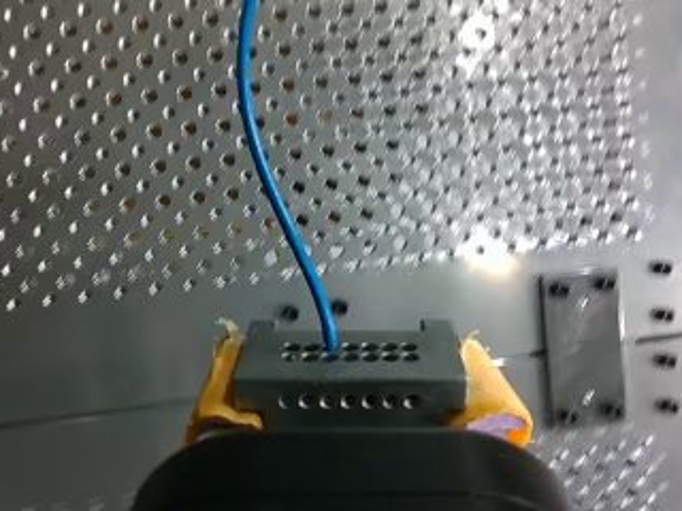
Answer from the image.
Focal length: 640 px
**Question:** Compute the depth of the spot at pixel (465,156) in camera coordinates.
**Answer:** about 0.401 meters

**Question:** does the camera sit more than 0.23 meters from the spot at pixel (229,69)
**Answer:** yes

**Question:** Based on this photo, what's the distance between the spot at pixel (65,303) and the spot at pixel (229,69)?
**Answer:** about 0.167 meters

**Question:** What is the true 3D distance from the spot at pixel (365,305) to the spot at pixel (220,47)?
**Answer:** about 0.176 meters

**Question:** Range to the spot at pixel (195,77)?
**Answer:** about 0.379 meters

